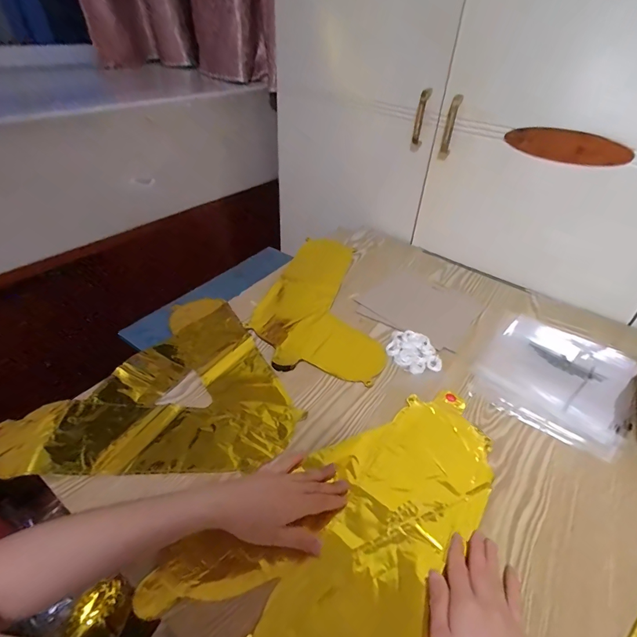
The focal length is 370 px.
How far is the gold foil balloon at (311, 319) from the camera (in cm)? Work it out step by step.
Edge pixels: (328, 239), (328, 374)
Actual size ≈ 25.3 cm
Apparent size = 374 - 239 = 135 px
Distance from the camera = focal length * actual size / apparent size = 370 * 25.3 / 135 = 69.3 cm
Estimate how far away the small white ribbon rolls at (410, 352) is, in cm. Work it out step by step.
Edge pixels: (390, 340), (442, 367)
Actual size ≈ 9.3 cm
Apparent size = sqrt((442 - 390)^2 + (367 - 340)^2) = 59 px
Distance from the camera = focal length * actual size / apparent size = 370 * 9.3 / 59 = 58.3 cm
